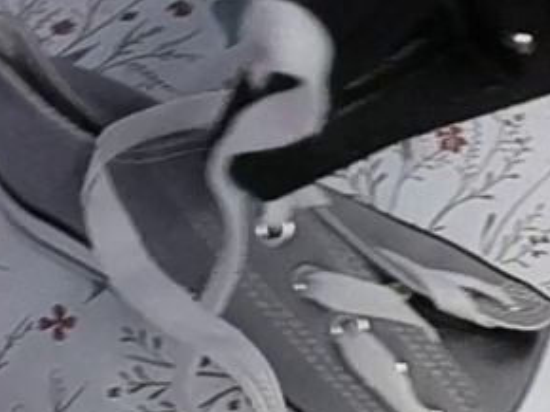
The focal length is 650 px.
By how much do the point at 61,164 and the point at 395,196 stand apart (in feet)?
0.421

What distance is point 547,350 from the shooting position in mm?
176

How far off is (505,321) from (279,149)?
0.093 m

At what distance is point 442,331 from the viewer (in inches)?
6.60

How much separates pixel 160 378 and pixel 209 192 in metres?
0.073

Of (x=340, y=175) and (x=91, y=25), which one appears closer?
(x=340, y=175)

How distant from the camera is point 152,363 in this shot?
0.688 feet

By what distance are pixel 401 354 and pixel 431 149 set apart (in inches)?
4.84

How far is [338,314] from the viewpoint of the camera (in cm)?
16.4

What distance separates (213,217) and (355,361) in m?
0.053

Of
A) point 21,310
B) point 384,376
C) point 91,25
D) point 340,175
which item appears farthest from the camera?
point 91,25

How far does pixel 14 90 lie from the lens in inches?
7.15

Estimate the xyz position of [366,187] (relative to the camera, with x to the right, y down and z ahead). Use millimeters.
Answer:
(36, -7, 252)

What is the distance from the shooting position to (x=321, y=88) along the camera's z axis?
106 mm

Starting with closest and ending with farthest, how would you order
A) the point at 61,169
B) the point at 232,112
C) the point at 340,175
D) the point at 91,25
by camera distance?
the point at 232,112 < the point at 61,169 < the point at 340,175 < the point at 91,25

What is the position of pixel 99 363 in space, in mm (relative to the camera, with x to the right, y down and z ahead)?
(-58, 53, 208)

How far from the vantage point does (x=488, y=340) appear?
0.562ft

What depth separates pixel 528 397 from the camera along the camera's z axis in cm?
16.5

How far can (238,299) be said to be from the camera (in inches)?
6.68

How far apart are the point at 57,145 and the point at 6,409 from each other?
90 millimetres

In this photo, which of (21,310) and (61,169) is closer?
(61,169)

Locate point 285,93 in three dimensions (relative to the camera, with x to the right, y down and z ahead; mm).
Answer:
(2, -19, 108)
